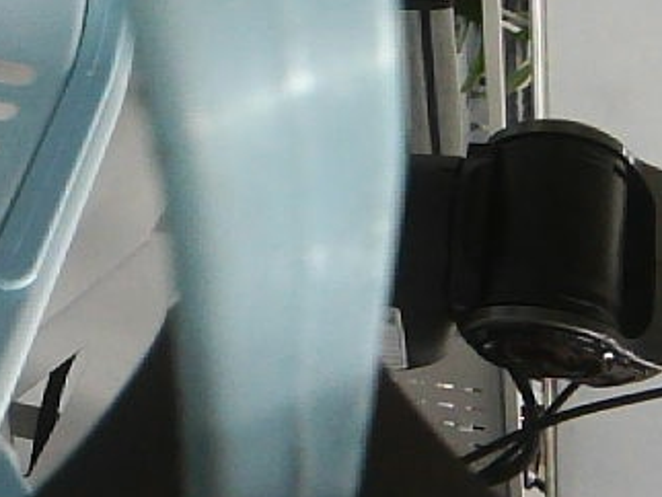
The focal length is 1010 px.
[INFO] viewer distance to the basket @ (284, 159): 6.5 cm
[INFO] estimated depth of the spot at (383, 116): 6.8 cm
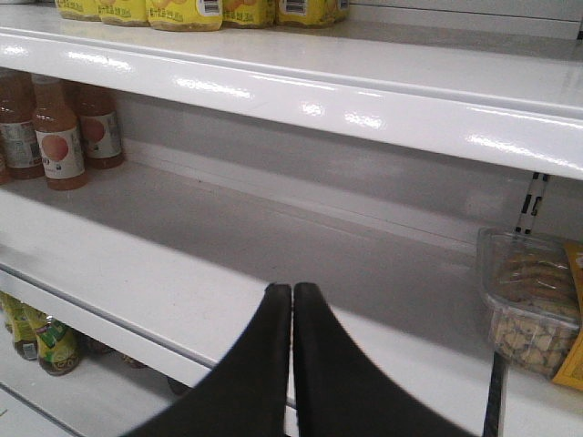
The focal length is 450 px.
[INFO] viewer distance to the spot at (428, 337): 49.9 cm
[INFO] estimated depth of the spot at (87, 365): 83.4 cm
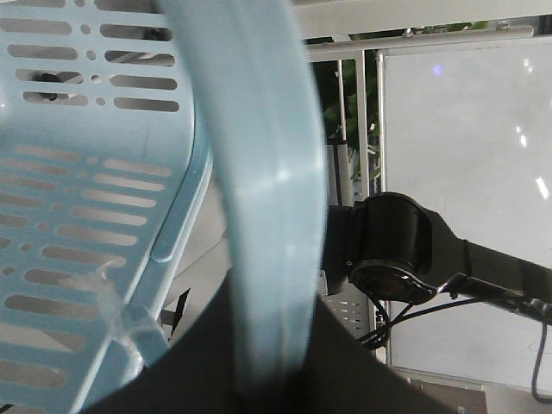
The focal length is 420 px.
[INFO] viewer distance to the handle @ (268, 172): 6.0 cm
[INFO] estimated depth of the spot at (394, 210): 38.4 cm
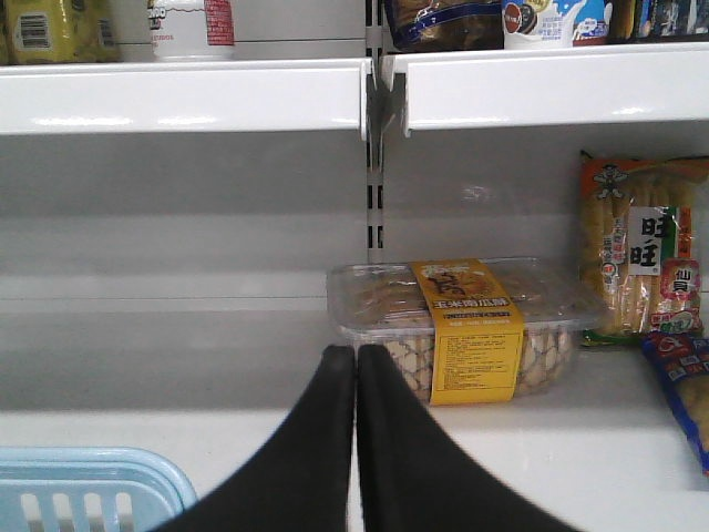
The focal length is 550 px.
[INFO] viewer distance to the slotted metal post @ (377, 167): 62.0 cm
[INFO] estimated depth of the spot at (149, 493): 29.5 cm
